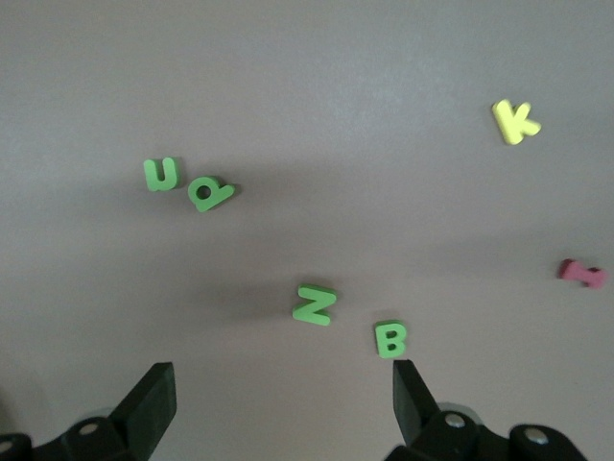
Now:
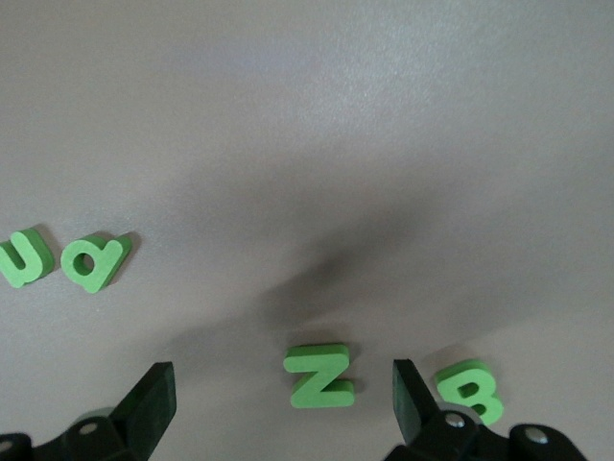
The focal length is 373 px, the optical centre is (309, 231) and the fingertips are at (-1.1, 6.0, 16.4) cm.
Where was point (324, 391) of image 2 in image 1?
[315, 313]
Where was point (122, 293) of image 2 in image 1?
[218, 216]
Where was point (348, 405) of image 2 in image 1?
[325, 325]
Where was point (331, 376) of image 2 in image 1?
[322, 306]
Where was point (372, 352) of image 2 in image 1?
[348, 300]
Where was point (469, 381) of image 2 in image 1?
[392, 330]
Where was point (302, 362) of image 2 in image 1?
[309, 293]
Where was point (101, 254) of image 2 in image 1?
[217, 191]
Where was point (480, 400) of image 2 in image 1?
[394, 341]
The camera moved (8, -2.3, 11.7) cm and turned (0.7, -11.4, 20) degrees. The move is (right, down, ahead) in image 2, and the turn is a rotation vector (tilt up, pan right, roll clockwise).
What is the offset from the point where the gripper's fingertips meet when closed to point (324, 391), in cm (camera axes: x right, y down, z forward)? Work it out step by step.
Match in image 1: (315, 313)
Lens distortion: small
Corrected for the turn = (315, 313) rotated by (-0.7, 11.4, -20) degrees = (419, 300)
Disparity in x = 419 - 324 = 95 px
Pixels from centre = 419 - 309 = 110 px
Depth = (focal length · move right - pixels from centre · move ahead) / disparity = (373 · 8 - 110 · 11.7) / 95 = (2984 - 1287) / 95 = 1697 / 95 = 17.9 cm
Right of the camera = (x - centre x) · depth / focal length = (324 - 309) · 17.9 / 373 = 0.7 cm
Down from the camera = (y - centre y) · depth / focal length = (391 - 231) · 17.9 / 373 = 7.7 cm
Offset = (right, down, depth) - fingertips = (0.7, 7.7, 17.9) - (-1.1, 6.0, 16.4) = (1.8, 1.7, 1.5) cm
If I closed now, would that point be between the fingertips? no
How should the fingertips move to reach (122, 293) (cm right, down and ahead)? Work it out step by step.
Match in image 1: (218, 216)
Lens distortion: small
Corrected for the turn = (218, 216) rotated by (-0.7, 11.4, -20) degrees = (294, 239)
Disparity in x = 294 - 122 = 172 px
Pixels from centre = 294 - 309 = -15 px
Depth = (focal length · move right - pixels from centre · move ahead) / disparity = (373 · 8 - (-15) · 11.7) / 172 = (2984 - (-175.5)) / 172 = 3159.5 / 172 = 18.4 cm
Right of the camera = (x - centre x) · depth / focal length = (122 - 309) · 18.4 / 373 = -9.2 cm
Down from the camera = (y - centre y) · depth / focal length = (293 - 231) · 18.4 / 373 = 3.1 cm
Offset = (right, down, depth) - fingertips = (-9.2, 3.1, 18.4) - (-1.1, 6.0, 16.4) = (-8.1, -2.9, 2.0) cm
If I closed now, would that point be between the fingertips? no
